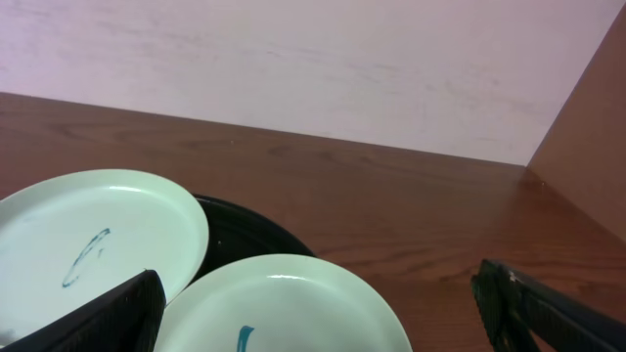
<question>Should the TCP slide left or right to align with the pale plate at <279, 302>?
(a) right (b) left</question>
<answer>(b) left</answer>
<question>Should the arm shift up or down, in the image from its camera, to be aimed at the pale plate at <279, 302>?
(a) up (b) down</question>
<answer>(b) down</answer>
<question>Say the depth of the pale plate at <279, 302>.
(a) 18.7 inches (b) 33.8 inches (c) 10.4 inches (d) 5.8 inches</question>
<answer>(c) 10.4 inches</answer>
